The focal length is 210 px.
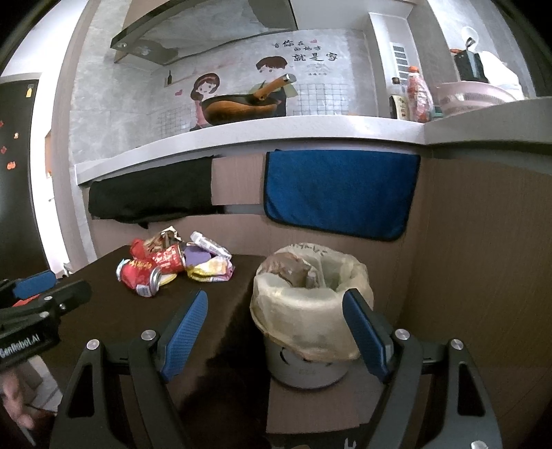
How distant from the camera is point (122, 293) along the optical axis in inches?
15.10

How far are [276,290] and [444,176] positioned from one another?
0.43m

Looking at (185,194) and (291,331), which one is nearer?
(291,331)

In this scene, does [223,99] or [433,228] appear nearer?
[433,228]

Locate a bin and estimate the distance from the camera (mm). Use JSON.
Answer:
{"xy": [310, 304], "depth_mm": 335}

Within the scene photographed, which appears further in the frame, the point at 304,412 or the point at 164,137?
the point at 164,137

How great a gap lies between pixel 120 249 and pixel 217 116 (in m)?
0.61

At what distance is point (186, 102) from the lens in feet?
3.35

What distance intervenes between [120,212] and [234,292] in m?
0.56

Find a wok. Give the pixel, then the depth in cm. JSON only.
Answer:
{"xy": [238, 107], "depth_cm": 62.3}

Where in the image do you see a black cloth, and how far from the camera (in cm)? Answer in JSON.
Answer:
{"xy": [151, 197], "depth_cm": 57.8}

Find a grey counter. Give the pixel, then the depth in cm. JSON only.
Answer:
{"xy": [241, 134], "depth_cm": 46.4}

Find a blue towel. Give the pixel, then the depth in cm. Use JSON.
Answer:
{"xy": [338, 193], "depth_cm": 47.9}

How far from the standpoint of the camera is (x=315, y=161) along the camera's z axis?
1.536ft

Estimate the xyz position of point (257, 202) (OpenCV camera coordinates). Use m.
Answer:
(-0.043, -0.080, 0.539)

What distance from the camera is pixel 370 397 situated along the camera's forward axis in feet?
1.18

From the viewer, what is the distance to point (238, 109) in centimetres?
62.9

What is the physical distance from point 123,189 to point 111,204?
0.10 meters

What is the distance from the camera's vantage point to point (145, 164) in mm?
577

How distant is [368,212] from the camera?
18.72 inches

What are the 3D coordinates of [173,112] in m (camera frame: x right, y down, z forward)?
(-0.630, -0.759, 1.057)

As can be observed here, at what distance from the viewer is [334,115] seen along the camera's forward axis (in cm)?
40.4
